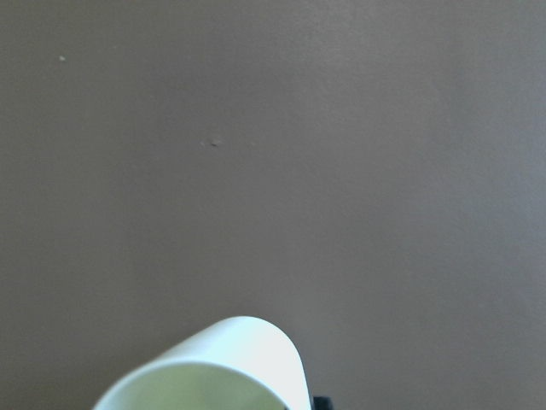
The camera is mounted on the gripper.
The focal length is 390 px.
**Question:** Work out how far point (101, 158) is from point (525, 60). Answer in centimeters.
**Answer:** They're about 24.5 centimeters apart.

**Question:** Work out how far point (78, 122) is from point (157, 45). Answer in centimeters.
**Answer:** They're about 6.4 centimeters apart.

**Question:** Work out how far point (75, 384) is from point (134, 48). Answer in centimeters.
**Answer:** They're about 19.2 centimeters apart.

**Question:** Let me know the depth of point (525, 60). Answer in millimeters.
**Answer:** 219 millimeters, roughly.

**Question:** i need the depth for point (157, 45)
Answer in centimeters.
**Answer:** Close to 23.3 centimeters.

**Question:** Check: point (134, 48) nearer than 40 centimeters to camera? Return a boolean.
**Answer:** True

